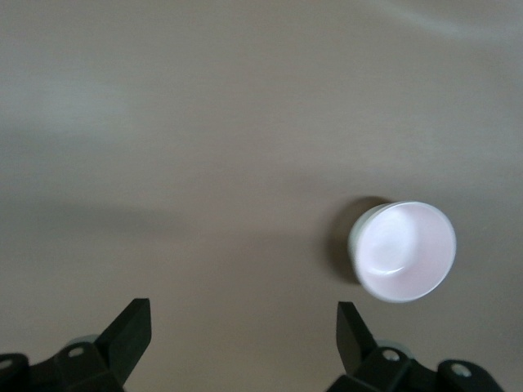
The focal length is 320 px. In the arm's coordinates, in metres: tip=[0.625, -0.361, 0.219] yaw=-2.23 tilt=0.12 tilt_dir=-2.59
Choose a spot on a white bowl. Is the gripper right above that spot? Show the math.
White bowl: at (402, 242)
Going straight down, the gripper lands at: (234, 228)
Error right in the image ≈ 0.206 m
Error up in the image ≈ -0.025 m
Image right, in the arm's axes = (cos(yaw), sin(yaw)) = (cos(-2.23), sin(-2.23)) = (-0.612, -0.790)
Image up, in the arm's axes = (-sin(yaw), cos(yaw)) = (0.790, -0.612)
Move = error right · image right + error up · image up = 0.206 · (-0.612, -0.790) + (-0.025) · (0.790, -0.612) = (-0.146, -0.147) m
New position = tip + move = (0.625, -0.361) + (-0.146, -0.147) = (0.479, -0.508) m
Distance to move = √((-0.146)² + (-0.147)²) = 0.207 m
Lined up (within 0.02 m)? 0.207 ≥ 0.02, so no
